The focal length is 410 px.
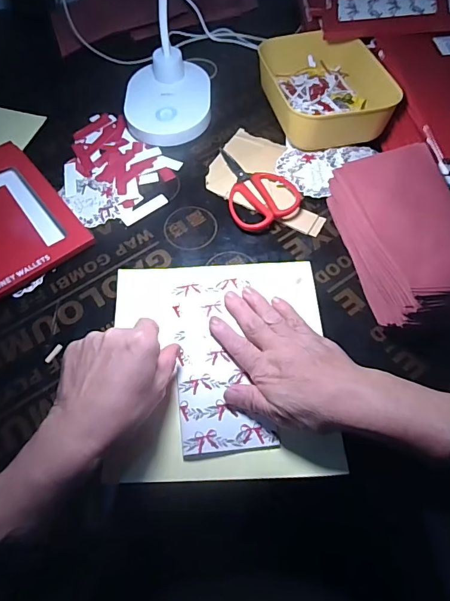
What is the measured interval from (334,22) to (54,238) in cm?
47.9

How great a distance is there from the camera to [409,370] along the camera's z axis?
0.40m

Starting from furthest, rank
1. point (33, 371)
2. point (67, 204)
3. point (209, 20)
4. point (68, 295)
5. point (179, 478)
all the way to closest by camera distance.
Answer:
point (209, 20) > point (67, 204) > point (68, 295) > point (33, 371) > point (179, 478)

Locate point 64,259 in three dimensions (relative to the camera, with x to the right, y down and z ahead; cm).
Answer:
(-18.2, -4.6, 45.4)

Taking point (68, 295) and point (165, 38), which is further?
point (165, 38)

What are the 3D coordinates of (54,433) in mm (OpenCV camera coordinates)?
(-121, 93, 289)

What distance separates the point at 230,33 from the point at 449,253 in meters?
0.52

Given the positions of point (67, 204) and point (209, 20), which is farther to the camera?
point (209, 20)

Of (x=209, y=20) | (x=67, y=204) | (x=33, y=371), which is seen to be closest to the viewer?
(x=33, y=371)

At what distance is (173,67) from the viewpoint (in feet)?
1.82

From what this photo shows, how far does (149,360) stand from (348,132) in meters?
0.37

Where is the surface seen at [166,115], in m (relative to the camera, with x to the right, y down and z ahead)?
(-0.079, -0.251, 0.540)

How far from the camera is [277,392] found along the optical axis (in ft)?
1.17

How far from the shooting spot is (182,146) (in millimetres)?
543

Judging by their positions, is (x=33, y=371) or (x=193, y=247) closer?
(x=33, y=371)

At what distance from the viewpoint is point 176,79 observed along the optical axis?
0.56 meters

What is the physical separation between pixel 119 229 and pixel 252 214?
0.525 ft

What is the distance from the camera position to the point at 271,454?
0.37 metres

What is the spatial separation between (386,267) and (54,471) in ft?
1.05

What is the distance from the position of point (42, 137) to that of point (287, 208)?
368 mm

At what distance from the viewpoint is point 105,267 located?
45.9cm

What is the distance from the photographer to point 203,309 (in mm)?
430

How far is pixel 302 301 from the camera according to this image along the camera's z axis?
0.43m
